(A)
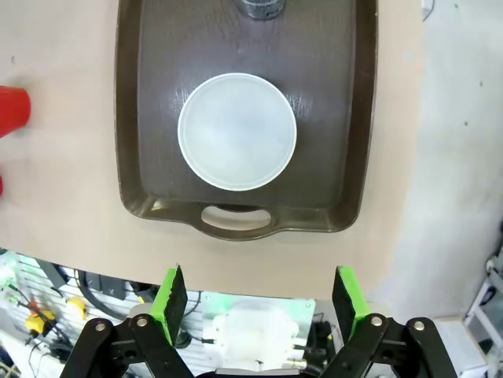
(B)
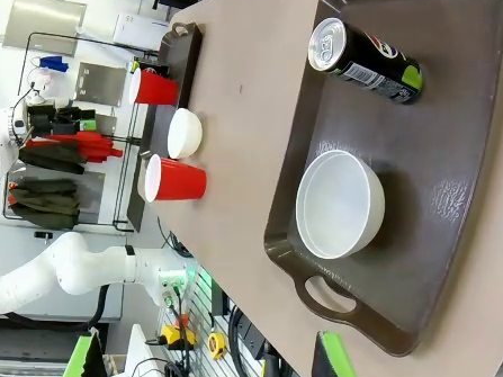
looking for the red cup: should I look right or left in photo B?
left
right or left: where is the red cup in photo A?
left
